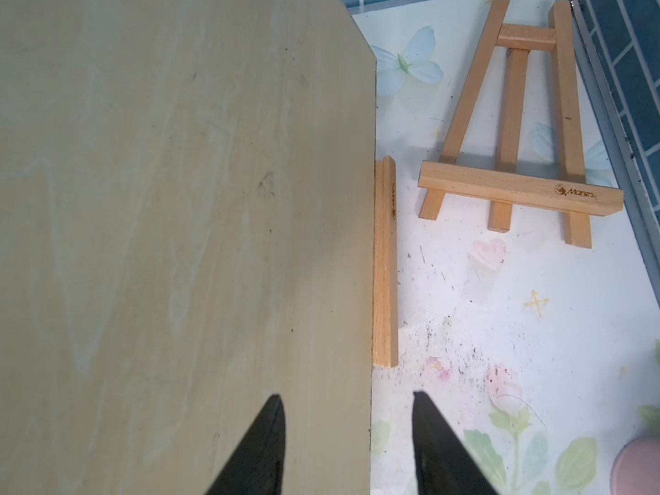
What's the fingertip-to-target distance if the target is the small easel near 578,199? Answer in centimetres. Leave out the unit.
32.5
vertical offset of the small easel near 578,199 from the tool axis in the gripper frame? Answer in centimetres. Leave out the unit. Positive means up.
-2.1
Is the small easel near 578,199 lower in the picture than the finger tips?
no
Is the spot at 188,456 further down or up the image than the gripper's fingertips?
down
